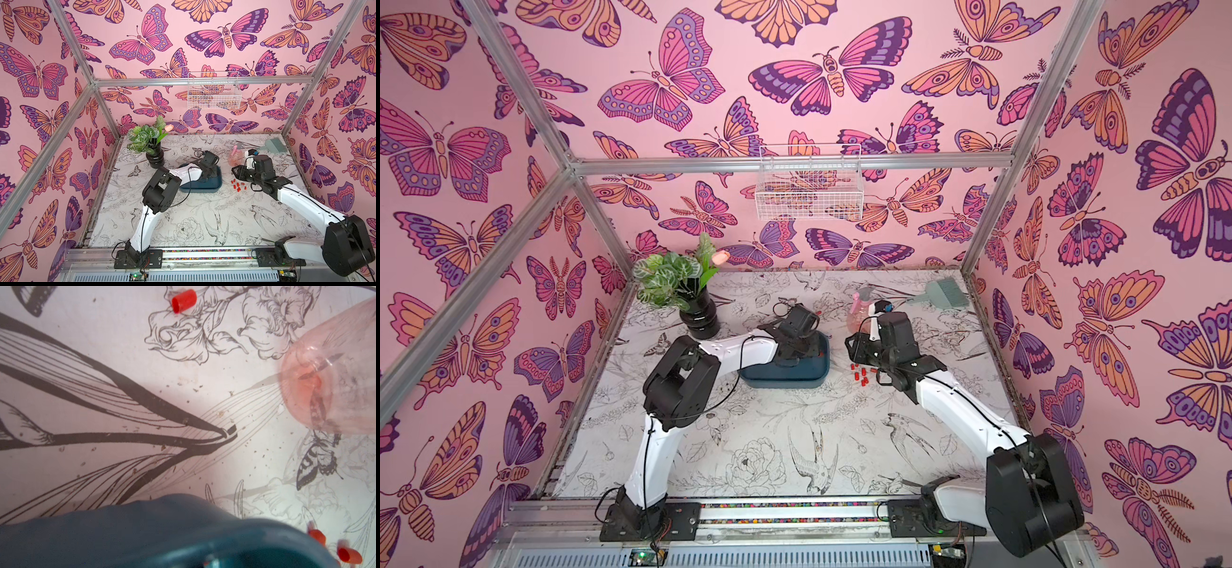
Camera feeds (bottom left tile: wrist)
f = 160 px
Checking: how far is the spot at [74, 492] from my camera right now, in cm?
I'd estimate 8.0 cm.
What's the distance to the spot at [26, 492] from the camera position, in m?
Around 0.071 m.
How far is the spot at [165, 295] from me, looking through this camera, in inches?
4.2 in, roughly.
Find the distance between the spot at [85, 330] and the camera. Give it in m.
Maybe 0.085 m.
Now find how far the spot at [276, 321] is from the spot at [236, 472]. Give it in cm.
Somewhere around 13.1 cm.
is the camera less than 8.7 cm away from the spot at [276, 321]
No.
